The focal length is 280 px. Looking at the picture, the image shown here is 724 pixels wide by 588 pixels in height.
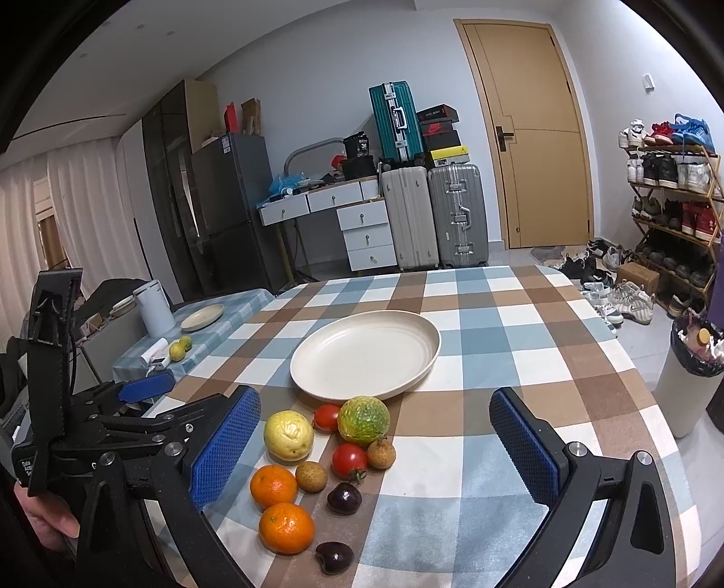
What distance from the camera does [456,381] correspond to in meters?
0.305

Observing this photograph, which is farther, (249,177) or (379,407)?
(249,177)

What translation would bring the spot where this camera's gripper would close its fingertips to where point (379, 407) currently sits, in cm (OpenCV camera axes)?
(0.4, 5.0, 11.4)

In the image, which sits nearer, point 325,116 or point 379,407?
point 379,407

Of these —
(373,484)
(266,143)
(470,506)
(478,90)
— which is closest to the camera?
(470,506)

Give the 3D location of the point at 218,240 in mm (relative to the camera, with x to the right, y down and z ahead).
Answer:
(-1471, -686, 2271)

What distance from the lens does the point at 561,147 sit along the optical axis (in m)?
2.000

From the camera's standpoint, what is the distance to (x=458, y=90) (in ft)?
6.524

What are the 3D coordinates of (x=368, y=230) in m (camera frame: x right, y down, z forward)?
(-0.048, -0.631, 2.068)

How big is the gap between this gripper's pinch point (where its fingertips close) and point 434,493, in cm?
12.7

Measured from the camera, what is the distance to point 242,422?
0.297 feet

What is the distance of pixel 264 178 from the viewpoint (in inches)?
91.55

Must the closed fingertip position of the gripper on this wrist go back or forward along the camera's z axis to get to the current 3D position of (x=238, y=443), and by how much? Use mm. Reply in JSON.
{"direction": "back", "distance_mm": 44}

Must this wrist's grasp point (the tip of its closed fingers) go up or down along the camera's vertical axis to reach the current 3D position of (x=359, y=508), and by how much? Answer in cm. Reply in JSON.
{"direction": "down", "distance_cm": 11.9}

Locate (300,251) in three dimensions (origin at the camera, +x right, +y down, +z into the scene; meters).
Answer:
(-0.751, -0.623, 2.722)

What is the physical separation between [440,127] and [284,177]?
1548 millimetres

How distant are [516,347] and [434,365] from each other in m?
0.114

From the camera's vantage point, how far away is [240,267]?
233.2cm

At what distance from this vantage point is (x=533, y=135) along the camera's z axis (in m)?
2.028

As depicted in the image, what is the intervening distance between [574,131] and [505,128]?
0.855 metres

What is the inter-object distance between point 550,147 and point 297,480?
10.457 ft

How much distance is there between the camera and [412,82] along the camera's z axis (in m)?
2.014

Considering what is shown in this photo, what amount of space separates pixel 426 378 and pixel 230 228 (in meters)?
2.456

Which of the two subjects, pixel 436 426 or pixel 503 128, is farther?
pixel 503 128

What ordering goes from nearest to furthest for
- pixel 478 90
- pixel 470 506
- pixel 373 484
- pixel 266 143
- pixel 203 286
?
pixel 470 506, pixel 373 484, pixel 478 90, pixel 266 143, pixel 203 286

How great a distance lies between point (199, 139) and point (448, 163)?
2.405 metres

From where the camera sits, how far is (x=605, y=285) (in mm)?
1141
